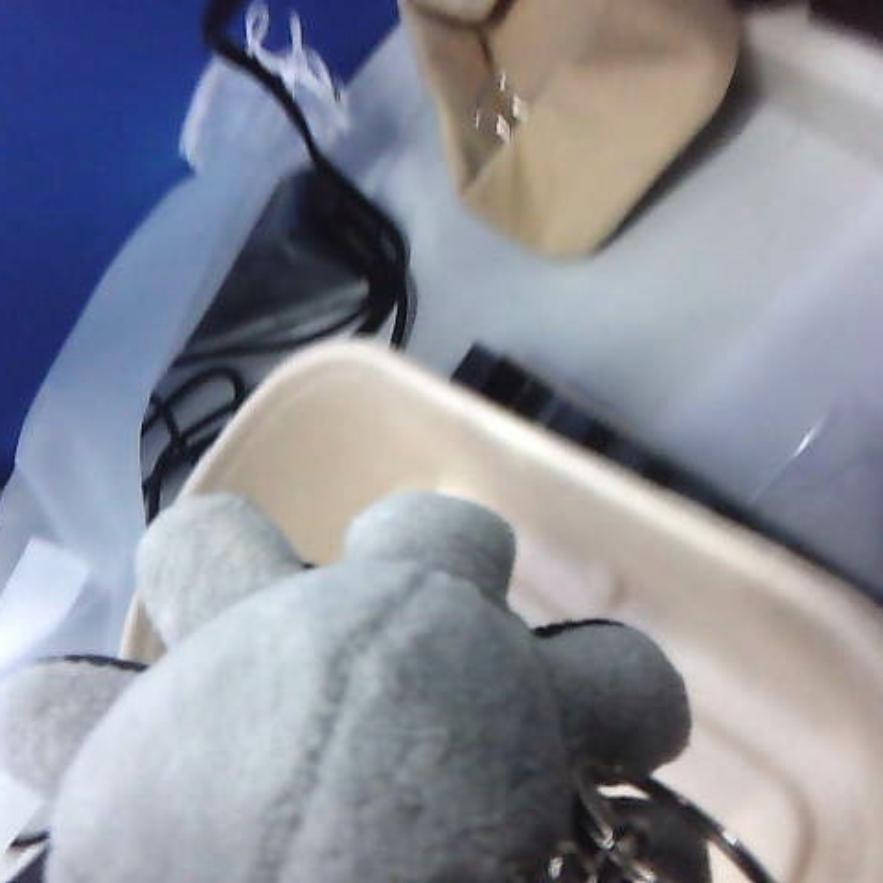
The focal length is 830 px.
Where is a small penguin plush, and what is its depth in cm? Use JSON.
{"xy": [354, 718], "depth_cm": 7.2}
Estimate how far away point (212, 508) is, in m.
0.111
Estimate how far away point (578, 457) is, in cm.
15.3
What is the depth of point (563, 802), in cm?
7.8
